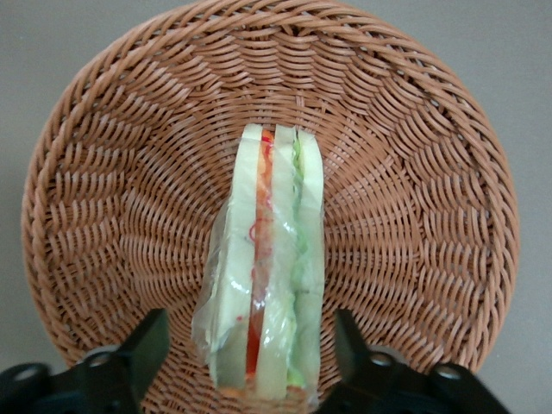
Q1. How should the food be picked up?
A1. Grip it gently by its sides so the soft bread isn't crushed.

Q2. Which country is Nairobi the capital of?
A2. Kenya

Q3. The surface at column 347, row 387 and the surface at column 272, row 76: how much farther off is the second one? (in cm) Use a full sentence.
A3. The surface at column 272, row 76 sits deeper in the scene than the surface at column 347, row 387, by 12.0cm.

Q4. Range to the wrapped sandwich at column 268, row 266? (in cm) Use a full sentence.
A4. The estimated depth of the wrapped sandwich at column 268, row 266 from the camera is 14.5cm.

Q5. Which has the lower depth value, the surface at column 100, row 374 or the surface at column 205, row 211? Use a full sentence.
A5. From the camera's viewpoint, the closer of the surface at column 100, row 374 and the surface at column 205, row 211 is the surface at column 100, row 374.

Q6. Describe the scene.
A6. A sandwich in clear plastic wrap lies in a round, brown woven basket. The basket sits on a plain grey surface. Two black gripper fingers reach in from the bottom of the view.

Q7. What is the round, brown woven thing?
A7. A wicker basket

